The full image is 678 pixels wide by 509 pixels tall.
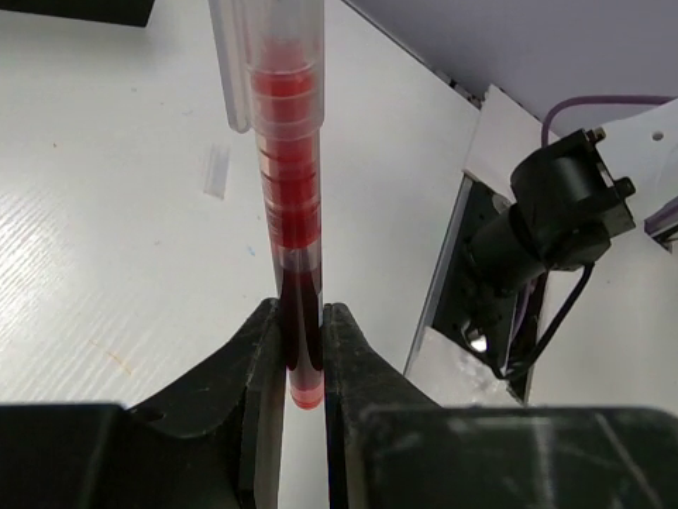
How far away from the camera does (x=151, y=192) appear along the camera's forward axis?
0.368 metres

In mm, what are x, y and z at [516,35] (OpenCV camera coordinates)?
(209, -258, 651)

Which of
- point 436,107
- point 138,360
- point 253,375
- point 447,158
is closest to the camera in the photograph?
point 253,375

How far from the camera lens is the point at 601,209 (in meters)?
0.385

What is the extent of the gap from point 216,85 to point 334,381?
40.5cm

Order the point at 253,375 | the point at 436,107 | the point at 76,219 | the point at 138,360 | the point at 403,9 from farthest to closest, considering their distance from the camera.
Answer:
the point at 403,9 → the point at 436,107 → the point at 76,219 → the point at 138,360 → the point at 253,375

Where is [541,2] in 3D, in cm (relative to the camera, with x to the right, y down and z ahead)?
(22.7, -28.2, 61.7)

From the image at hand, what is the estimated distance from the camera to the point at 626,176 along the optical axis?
15.11 inches

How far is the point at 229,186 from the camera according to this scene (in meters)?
0.405

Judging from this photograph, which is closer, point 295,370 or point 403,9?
point 295,370

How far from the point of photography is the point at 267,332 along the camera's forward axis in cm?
11.6

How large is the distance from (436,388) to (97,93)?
0.325 meters

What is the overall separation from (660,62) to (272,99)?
0.677m

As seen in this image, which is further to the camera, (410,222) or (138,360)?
(410,222)

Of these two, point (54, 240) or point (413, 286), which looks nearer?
point (54, 240)

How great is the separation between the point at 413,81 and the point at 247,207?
30.1 centimetres

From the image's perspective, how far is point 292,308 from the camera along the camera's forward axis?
0.420 feet

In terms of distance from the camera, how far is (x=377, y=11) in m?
0.681

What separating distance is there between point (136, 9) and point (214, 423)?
1.419 feet

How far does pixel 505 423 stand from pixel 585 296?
0.599 meters

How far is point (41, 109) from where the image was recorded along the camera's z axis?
1.165 feet

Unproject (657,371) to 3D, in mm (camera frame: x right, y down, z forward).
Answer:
(334, 123, 581)

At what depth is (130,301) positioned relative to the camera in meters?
0.325
